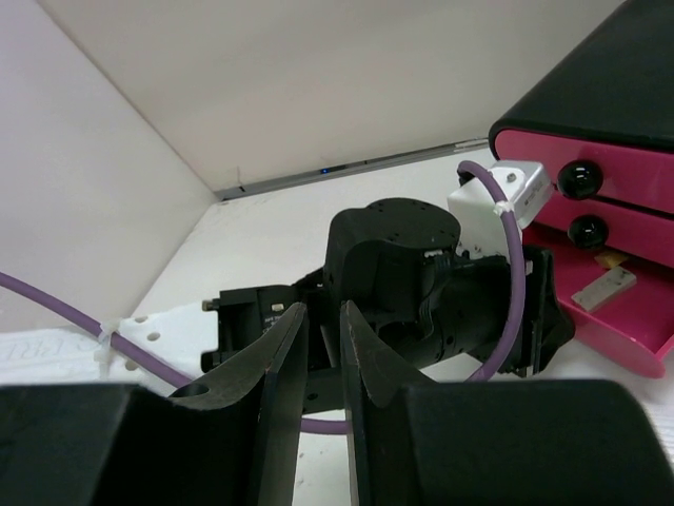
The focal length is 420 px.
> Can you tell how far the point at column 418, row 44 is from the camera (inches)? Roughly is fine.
24
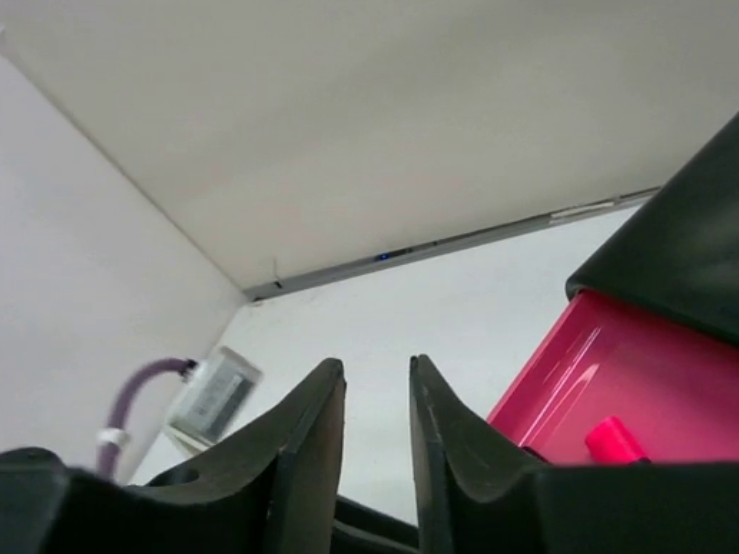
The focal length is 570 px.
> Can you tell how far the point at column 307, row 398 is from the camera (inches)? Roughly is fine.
4
